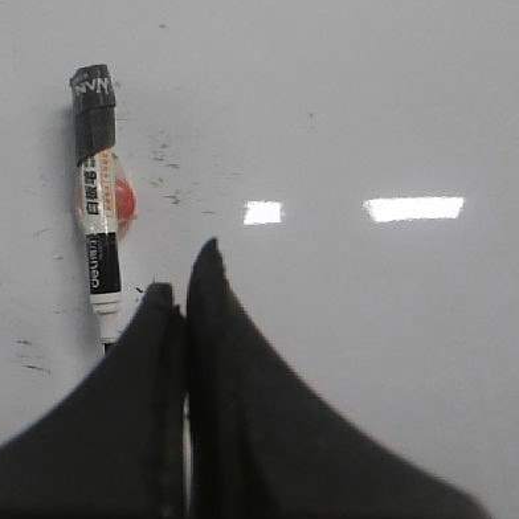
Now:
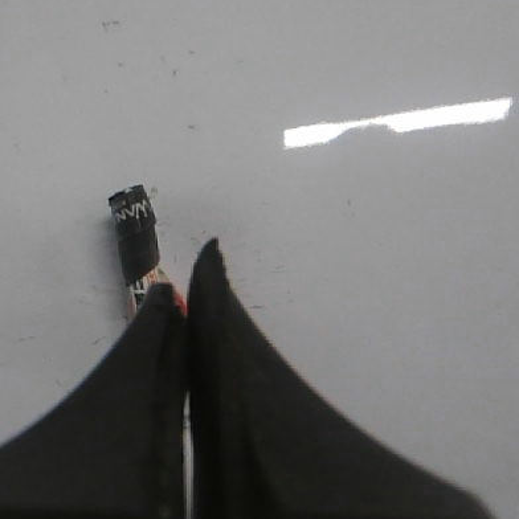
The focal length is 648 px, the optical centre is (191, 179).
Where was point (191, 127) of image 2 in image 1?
[162, 26]
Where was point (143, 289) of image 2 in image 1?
[94, 169]
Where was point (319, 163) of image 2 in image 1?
[285, 74]
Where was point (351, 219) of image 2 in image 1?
[311, 131]
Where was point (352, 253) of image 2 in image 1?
[310, 166]
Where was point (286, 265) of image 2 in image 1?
[242, 172]
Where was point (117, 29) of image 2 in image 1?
out of view
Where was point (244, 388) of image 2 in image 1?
on the gripper
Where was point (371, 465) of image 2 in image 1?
on the gripper
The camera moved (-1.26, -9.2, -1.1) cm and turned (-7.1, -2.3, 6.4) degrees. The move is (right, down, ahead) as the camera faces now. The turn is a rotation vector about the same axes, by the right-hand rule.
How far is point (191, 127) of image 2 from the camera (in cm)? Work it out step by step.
Match in image 1: (162, 26)
Lens distortion: small
Corrected for the turn = (162, 26) rotated by (7.1, 2.3, -6.4) degrees = (165, -58)
Disparity in y = -58 - 127 = -185 px
Pixels from centre = -58 - 179 = -237 px
Depth = (focal length * move down - pixels from centre * move ahead) / disparity = (648 * (-9.2) - (-237) * (-1.1)) / (-185) = (-5961.6 - 260.7) / (-185) = -6222.3 / (-185) = 33.6 cm
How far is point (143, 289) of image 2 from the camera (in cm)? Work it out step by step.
Match in image 1: (94, 169)
Lens distortion: small
Corrected for the turn = (94, 169) rotated by (7.1, 2.3, -6.4) degrees = (115, 98)
Disparity in y = 98 - 289 = -191 px
Pixels from centre = 98 - 179 = -81 px
Depth = (focal length * move down - pixels from centre * move ahead) / disparity = (648 * (-9.2) - (-81) * (-1.1)) / (-191) = (-5961.6 - 89.1) / (-191) = -6050.7 / (-191) = 31.7 cm
